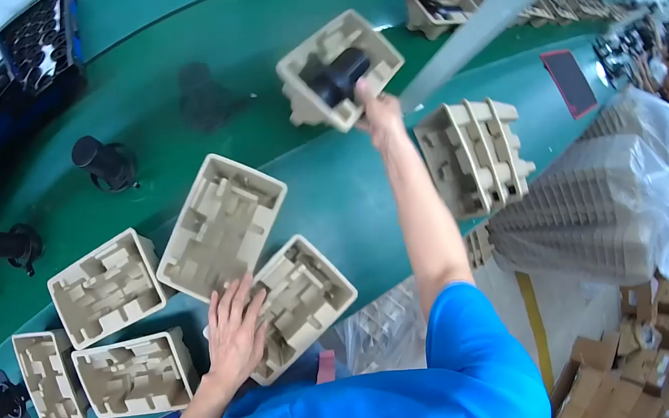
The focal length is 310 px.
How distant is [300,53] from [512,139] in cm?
51.9

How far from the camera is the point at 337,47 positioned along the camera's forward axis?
49.4 centimetres

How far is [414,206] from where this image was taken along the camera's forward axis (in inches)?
15.84

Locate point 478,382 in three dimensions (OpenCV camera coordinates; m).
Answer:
(0.113, 0.124, 0.189)

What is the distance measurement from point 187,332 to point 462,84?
0.916 m

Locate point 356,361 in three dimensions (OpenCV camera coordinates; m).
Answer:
(0.087, 0.512, 0.970)

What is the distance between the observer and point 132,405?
37.5 centimetres

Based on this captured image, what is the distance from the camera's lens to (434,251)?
373mm

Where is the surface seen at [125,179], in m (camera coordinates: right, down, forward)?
(-0.393, -0.068, 0.496)

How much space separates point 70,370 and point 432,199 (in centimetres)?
68.3

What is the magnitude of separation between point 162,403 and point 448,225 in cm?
53.4

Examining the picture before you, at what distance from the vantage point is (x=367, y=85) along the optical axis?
1.571 feet

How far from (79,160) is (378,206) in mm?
567

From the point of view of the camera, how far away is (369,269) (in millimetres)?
636

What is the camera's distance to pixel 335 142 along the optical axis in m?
0.639

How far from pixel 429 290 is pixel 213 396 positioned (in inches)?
12.52

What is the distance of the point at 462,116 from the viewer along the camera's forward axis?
0.565 meters

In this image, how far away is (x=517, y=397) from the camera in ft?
0.531
